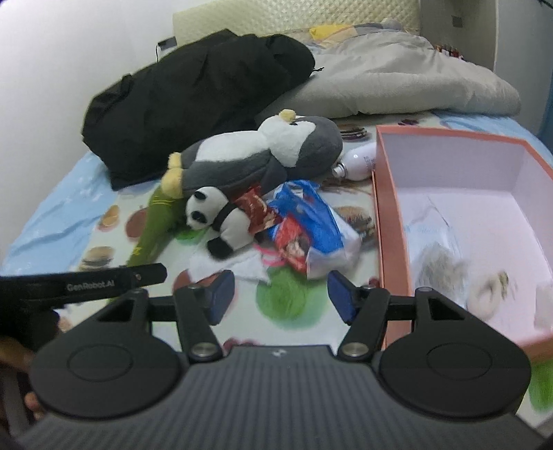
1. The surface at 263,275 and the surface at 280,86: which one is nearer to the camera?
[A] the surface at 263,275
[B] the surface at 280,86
[A]
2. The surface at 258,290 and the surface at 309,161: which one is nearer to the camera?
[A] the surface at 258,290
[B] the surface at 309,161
[A]
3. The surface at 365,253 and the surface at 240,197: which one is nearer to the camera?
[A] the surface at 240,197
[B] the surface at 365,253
[B]
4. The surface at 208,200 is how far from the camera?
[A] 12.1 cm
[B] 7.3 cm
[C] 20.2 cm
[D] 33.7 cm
[D]
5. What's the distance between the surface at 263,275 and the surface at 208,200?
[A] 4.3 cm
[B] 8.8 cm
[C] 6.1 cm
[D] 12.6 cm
[D]
